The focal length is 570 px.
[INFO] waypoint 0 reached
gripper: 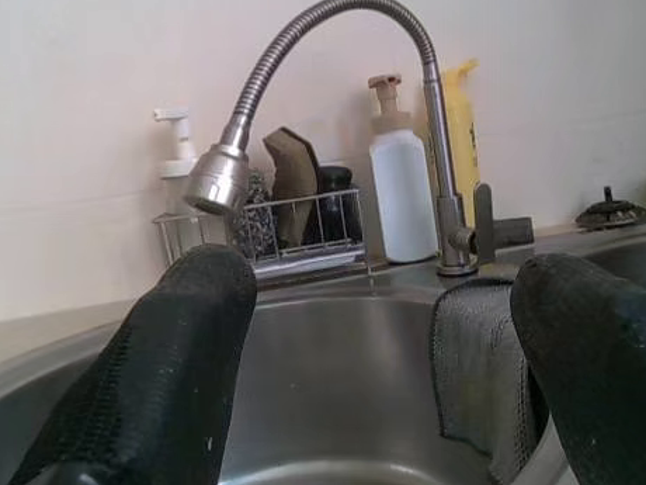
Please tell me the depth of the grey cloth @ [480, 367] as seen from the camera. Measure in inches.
Around 16 inches.
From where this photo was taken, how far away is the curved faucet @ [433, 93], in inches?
Estimated at 20 inches.
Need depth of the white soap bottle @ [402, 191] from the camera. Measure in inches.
23 inches, roughly.
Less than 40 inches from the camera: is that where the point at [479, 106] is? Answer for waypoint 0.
Yep.
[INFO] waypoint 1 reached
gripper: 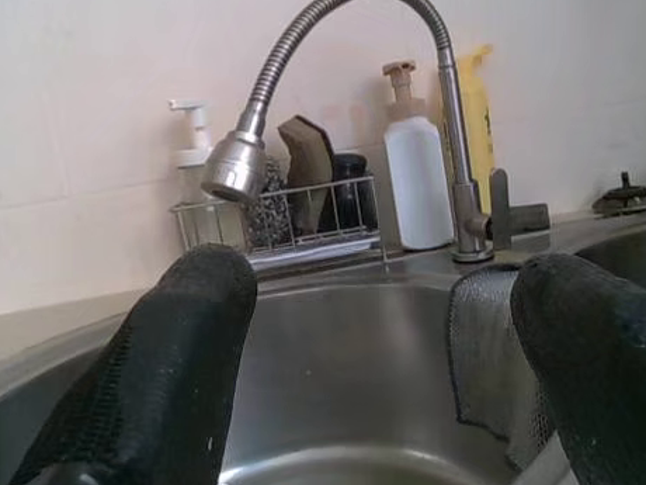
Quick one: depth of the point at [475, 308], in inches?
Close to 17 inches.
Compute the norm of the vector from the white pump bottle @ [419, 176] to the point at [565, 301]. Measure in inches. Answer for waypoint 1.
It's about 19 inches.
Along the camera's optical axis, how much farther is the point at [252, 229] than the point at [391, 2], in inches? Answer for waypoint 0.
About 4 inches.
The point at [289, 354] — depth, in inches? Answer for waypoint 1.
21 inches, roughly.
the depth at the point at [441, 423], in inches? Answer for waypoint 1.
Roughly 19 inches.
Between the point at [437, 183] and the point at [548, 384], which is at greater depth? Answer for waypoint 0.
The point at [437, 183], by depth.
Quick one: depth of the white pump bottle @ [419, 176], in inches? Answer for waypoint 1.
Roughly 22 inches from the viewpoint.
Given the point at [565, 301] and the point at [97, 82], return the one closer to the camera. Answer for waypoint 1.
That's the point at [565, 301].
